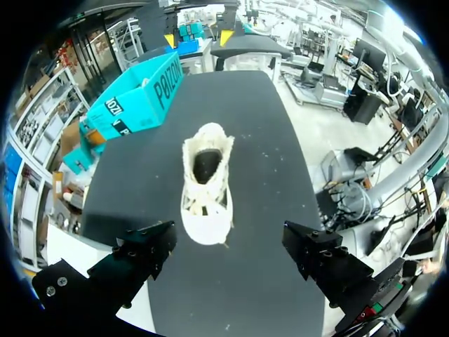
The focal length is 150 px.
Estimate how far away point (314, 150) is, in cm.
126.2
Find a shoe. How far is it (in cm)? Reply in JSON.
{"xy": [206, 199], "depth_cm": 23.0}
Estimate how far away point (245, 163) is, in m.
0.343
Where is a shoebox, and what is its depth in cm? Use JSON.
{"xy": [135, 104], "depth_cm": 33.6}
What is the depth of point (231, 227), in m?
0.275
